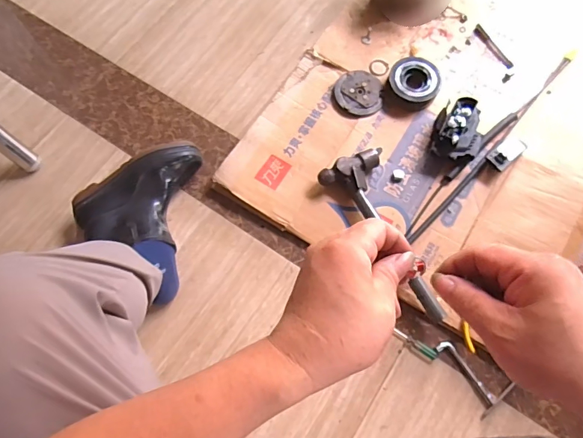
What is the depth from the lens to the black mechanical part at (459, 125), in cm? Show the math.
Edge pixels: (458, 98), (458, 160)
Actual size across the line of sight ≈ 11.8 cm
Apparent size = 160 − 98 = 62 px
Focal length ≈ 420 px
Distance from the camera = focal length × actual size / apparent size = 420 × 11.8 / 62 = 79.9 cm
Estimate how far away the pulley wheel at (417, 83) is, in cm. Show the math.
Edge pixels: (413, 56), (413, 110)
Actual size across the line of sight ≈ 11.1 cm
Apparent size = 110 − 56 = 54 px
Distance from the camera = focal length × actual size / apparent size = 420 × 11.1 / 54 = 86.3 cm
